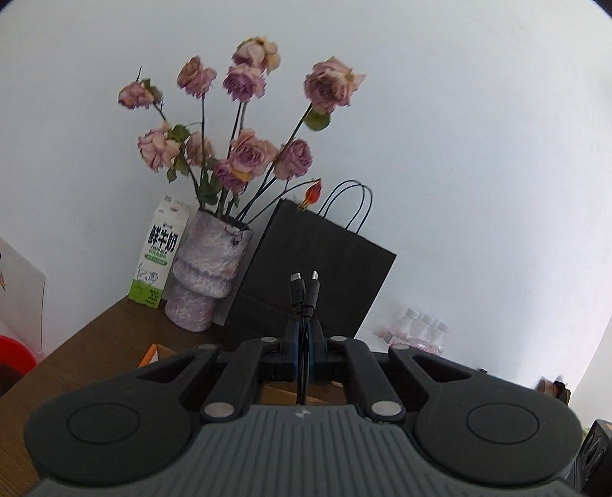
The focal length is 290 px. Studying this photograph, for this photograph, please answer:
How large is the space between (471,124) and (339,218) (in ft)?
1.576

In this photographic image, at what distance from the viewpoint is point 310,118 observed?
1.226 feet

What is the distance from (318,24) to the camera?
556mm

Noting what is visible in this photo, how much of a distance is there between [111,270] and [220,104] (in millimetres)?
495

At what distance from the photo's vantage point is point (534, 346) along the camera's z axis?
0.808 metres

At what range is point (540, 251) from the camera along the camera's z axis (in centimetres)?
73.2

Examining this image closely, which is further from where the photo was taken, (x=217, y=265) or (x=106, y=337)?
(x=217, y=265)

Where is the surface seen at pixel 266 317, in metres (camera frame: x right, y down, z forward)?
(-0.074, 0.122, 0.556)

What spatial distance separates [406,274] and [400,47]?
61.7cm

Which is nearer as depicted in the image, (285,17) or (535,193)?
(285,17)

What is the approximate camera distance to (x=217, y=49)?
0.547 m

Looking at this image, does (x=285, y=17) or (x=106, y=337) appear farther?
(x=285, y=17)

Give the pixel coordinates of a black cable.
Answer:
[304,302]

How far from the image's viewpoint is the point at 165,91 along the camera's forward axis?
1.817ft

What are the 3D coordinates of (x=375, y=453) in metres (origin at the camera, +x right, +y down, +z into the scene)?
(0.014, 0.038, 0.044)

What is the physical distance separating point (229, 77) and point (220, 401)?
0.397 meters

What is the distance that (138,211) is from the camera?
60.1 centimetres

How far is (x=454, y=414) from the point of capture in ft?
0.170
